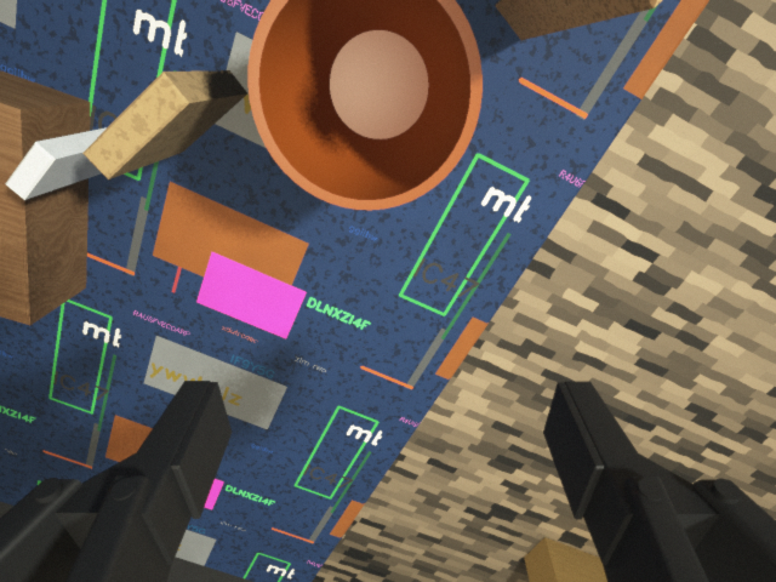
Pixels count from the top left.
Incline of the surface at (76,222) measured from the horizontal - 90 deg
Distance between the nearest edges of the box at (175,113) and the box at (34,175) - 1.3 cm
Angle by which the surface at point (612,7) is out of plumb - 0 deg
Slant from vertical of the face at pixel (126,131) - 90 deg
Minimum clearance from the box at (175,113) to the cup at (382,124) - 2.4 cm
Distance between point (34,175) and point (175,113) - 6.3 cm
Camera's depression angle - 63 deg
